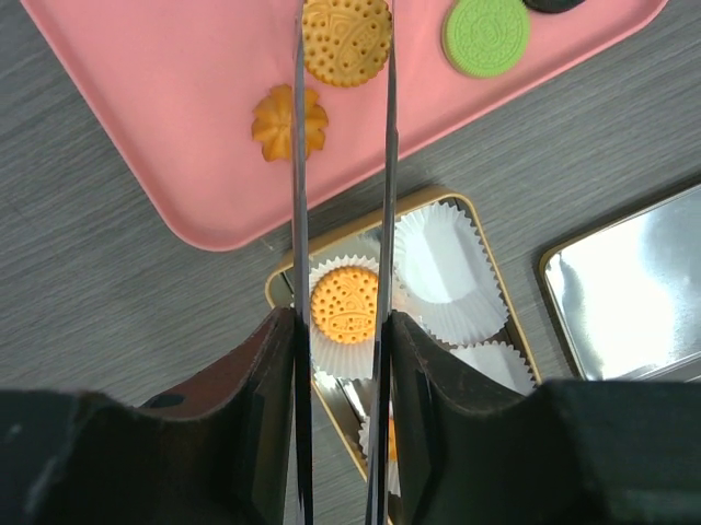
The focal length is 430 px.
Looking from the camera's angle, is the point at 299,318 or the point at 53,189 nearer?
the point at 299,318

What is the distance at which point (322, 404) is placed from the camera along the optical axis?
0.28 m

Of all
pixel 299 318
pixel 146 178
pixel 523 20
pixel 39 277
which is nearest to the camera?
pixel 299 318

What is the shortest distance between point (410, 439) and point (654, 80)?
0.26m

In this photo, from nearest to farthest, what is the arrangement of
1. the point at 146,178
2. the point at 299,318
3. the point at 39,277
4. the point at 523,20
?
the point at 299,318 < the point at 523,20 < the point at 146,178 < the point at 39,277

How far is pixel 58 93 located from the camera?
0.24 meters

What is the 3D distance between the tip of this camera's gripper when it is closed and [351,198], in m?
0.12

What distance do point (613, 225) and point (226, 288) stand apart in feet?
0.79

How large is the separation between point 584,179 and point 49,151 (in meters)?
0.32

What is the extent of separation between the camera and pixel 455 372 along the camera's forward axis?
8.9cm

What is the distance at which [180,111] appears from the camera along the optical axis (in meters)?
0.24

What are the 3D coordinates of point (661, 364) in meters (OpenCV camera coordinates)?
(0.207, 0.067, 0.284)

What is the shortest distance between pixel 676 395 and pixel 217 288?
26.3 centimetres

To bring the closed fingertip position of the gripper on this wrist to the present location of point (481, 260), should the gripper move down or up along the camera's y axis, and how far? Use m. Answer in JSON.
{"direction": "up", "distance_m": 0.021}

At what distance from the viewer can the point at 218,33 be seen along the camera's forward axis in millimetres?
231

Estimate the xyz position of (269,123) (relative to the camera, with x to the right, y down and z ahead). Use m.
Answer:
(-0.044, -0.077, 0.233)

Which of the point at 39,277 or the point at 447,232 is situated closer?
the point at 447,232

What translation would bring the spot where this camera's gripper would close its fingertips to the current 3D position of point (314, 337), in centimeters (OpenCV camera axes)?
(-1.9, 2.6, 11.3)

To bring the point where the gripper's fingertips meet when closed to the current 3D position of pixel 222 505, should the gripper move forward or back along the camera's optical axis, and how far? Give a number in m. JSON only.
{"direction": "back", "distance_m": 0.083}

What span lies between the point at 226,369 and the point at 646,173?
0.884 feet

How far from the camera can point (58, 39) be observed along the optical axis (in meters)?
0.23

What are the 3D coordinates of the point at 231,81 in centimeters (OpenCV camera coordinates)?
(-6.7, -10.2, 23.8)

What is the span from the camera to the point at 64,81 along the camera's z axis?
24.1 cm

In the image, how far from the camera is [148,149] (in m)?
0.25

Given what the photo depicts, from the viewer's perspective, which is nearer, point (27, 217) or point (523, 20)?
point (523, 20)

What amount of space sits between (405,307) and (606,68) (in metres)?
0.18

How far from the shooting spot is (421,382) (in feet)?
0.28
